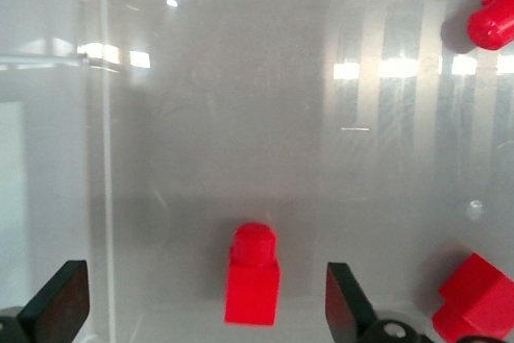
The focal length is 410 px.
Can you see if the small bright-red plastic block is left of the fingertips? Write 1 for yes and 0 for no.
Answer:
0
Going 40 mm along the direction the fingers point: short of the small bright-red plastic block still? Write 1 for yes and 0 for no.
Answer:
1
